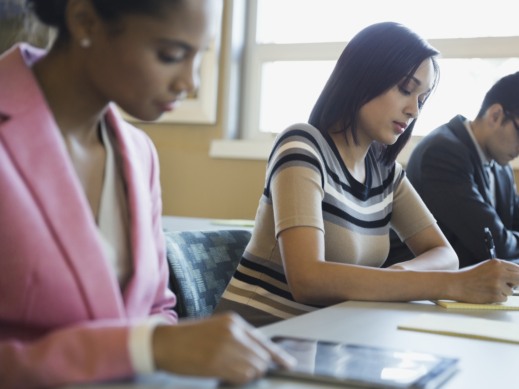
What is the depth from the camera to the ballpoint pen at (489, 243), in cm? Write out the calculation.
Opposite edges: (486, 227), (493, 258)
Physical size across the view ≈ 8.5 cm
Size in the image = √((493 - 486)² + (258 - 227)²) = 32 px
Focal length ≈ 550 px
Distance = focal length × physical size / size in the image = 550 × 8.5 / 32 = 146.1 cm
